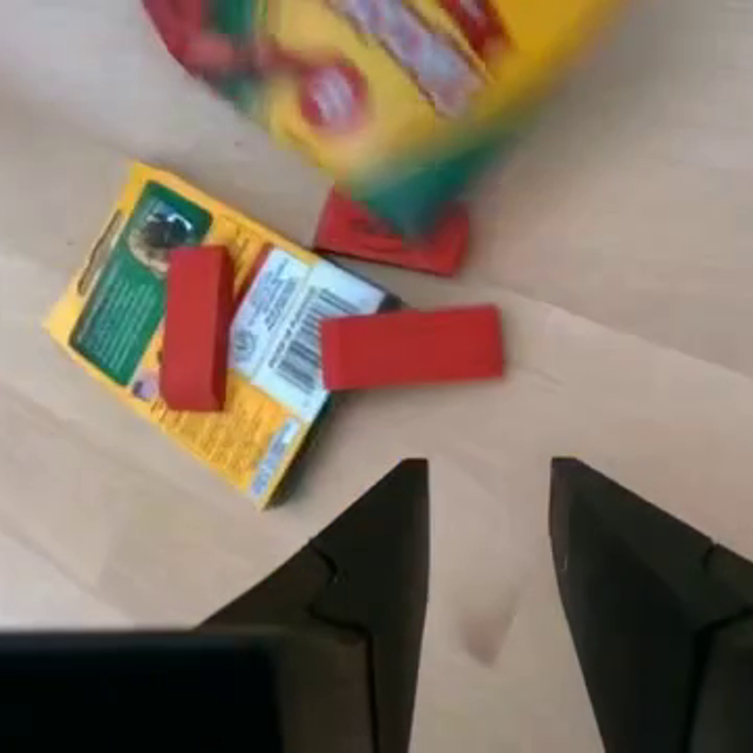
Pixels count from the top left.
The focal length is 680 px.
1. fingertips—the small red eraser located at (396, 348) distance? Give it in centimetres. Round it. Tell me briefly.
8 cm away.
